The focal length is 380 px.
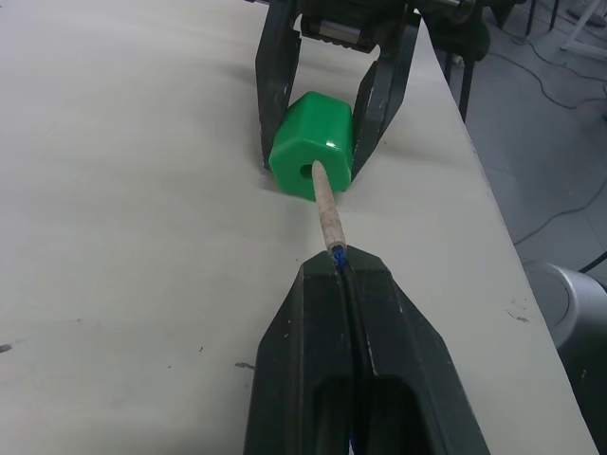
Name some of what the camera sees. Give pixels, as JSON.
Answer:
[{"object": "lace", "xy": [340, 258]}]

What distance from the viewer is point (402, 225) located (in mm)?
150

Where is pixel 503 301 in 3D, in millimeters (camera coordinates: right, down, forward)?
(74, 28, 138)

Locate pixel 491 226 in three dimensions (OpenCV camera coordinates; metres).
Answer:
(0.083, 0.000, 0.165)

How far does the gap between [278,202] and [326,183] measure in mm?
26

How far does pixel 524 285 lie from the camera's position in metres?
0.15

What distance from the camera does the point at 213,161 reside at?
152mm

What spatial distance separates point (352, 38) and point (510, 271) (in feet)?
0.39

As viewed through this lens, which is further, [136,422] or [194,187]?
[194,187]

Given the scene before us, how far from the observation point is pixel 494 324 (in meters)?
0.13

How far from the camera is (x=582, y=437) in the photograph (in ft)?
0.36

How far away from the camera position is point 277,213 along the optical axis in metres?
0.14

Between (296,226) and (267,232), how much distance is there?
1.2 cm

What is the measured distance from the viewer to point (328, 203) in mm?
111

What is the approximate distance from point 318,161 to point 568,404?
114 mm

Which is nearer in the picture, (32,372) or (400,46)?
(32,372)

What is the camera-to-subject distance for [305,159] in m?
0.14
